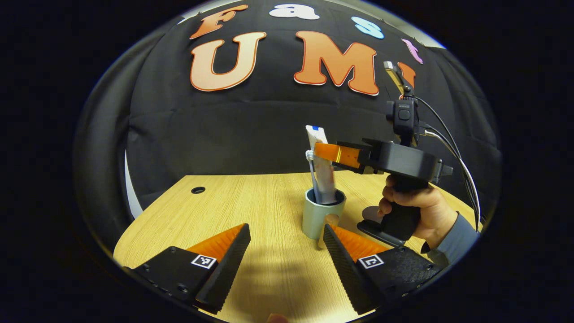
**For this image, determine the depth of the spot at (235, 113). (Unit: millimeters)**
524 millimeters

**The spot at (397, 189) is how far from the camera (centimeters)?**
13.4 centimeters

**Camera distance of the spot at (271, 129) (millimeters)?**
576 millimeters

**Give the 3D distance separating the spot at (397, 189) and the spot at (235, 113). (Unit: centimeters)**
58.5 centimeters

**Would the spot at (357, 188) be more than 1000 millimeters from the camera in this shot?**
no

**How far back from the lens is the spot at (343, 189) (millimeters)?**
495 millimeters

